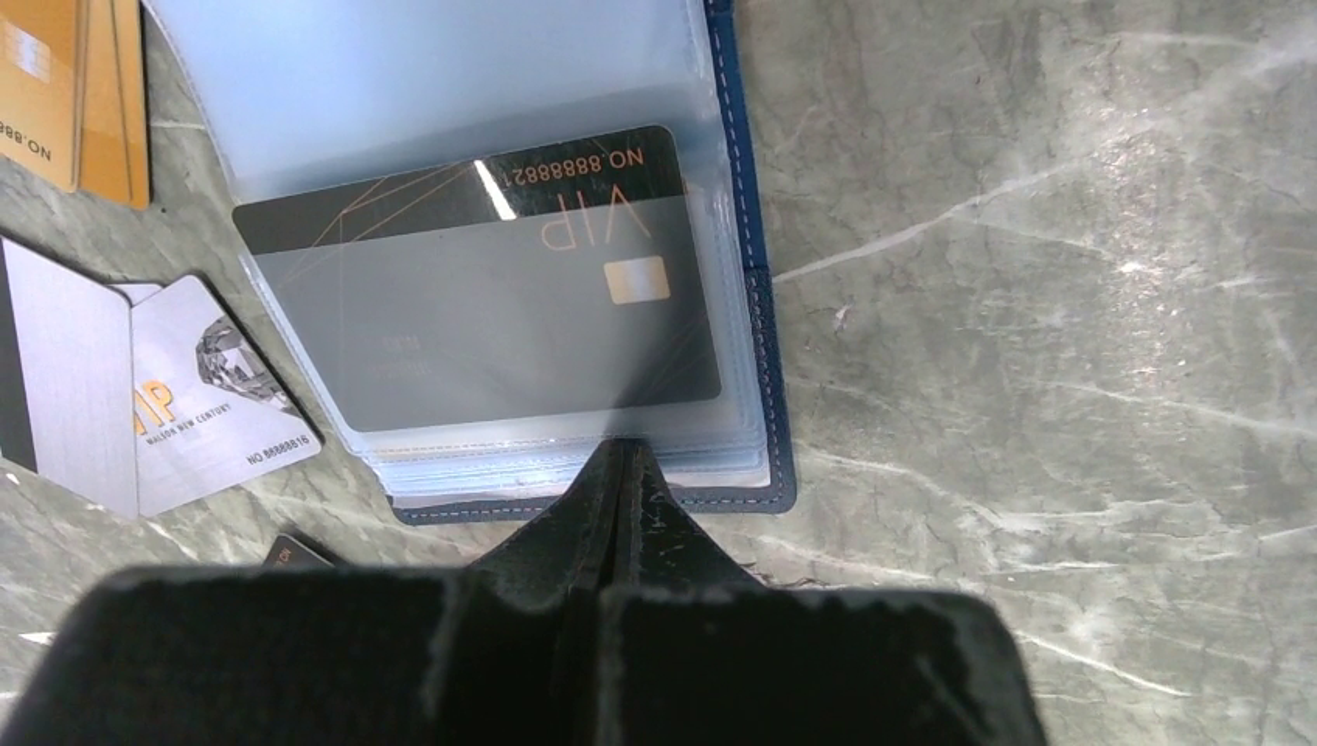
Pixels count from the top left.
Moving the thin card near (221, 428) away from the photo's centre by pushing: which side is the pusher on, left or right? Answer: Right.
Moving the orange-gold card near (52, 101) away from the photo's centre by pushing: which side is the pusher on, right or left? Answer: Right.
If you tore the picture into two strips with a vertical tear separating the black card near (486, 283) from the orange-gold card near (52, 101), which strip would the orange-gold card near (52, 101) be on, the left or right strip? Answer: Left.
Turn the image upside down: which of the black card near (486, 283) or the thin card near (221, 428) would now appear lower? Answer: The black card.
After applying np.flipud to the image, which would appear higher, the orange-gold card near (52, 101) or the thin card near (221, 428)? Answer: The thin card.
